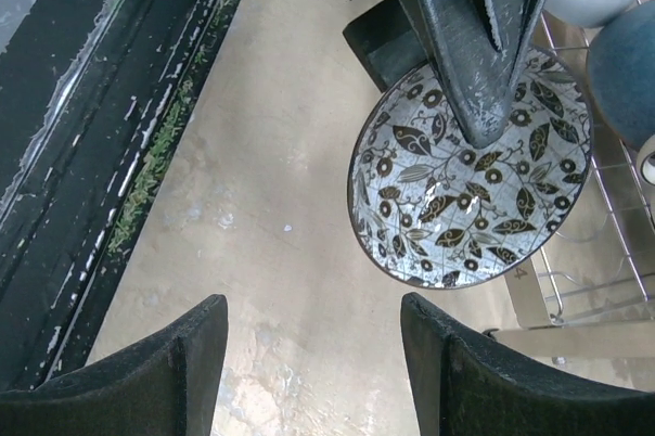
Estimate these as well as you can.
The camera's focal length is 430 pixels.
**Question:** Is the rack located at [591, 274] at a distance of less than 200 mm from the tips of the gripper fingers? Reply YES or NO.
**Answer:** NO.

